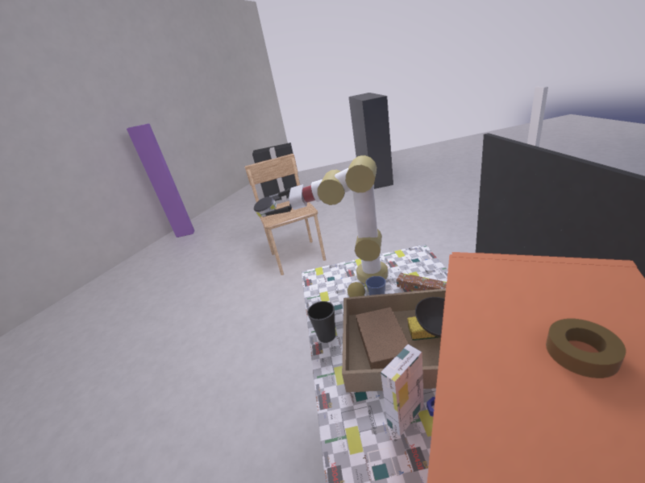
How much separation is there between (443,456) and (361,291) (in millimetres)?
859

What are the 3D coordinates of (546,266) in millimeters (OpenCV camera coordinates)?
(314, 36, 441)

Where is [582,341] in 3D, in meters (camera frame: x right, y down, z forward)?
(0.273, 0.105, 0.330)

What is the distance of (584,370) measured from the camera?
0.969 ft

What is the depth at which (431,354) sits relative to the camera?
89.2 cm

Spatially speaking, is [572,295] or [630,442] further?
[572,295]

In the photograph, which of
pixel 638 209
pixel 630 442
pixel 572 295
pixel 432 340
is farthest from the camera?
pixel 432 340

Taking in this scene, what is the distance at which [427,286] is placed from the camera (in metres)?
1.10

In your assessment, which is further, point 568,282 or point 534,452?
point 568,282

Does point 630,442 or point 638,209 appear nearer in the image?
point 630,442

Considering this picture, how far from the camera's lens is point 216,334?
6.974ft

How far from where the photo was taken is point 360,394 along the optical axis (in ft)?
2.72

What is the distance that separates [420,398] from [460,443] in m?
0.53

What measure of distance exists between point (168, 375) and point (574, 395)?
6.838ft

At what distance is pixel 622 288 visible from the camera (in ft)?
1.26

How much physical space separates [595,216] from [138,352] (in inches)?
97.12

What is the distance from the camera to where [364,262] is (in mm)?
1207

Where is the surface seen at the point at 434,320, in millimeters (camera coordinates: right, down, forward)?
(335, 237, 935)

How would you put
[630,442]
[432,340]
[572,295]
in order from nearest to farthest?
1. [630,442]
2. [572,295]
3. [432,340]

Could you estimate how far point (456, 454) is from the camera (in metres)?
0.26

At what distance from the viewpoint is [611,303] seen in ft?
1.20

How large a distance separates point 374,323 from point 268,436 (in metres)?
0.92

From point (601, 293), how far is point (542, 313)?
0.08 meters
